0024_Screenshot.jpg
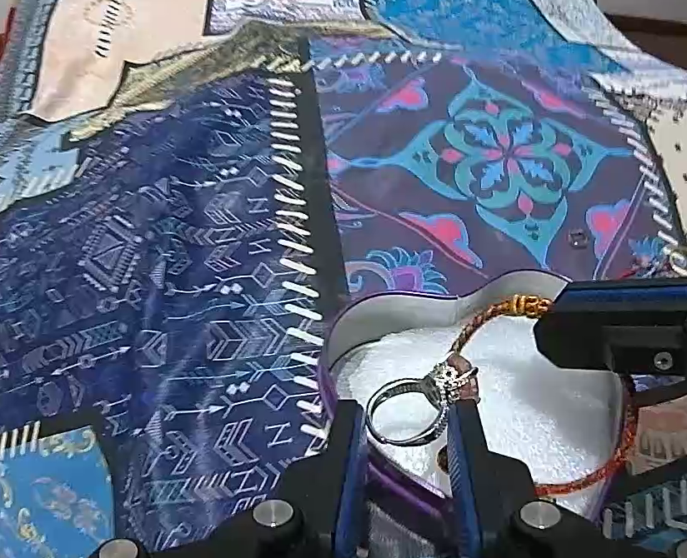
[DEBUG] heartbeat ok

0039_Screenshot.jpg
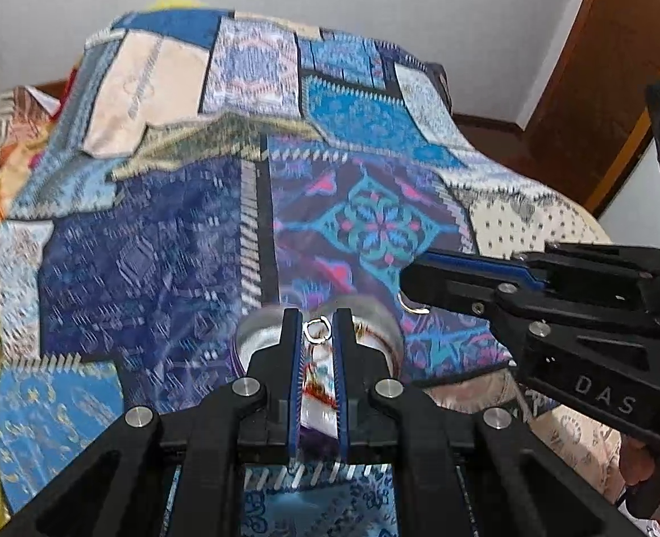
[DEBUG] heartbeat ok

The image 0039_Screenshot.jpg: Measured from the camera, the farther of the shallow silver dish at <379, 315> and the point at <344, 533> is the shallow silver dish at <379, 315>.
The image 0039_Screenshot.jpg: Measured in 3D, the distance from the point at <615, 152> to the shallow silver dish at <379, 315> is 1930 mm.
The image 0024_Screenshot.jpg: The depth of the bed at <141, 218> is 215 mm.
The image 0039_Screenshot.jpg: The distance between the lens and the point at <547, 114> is 1716 mm.
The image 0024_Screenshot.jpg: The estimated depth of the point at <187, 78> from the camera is 350 mm.
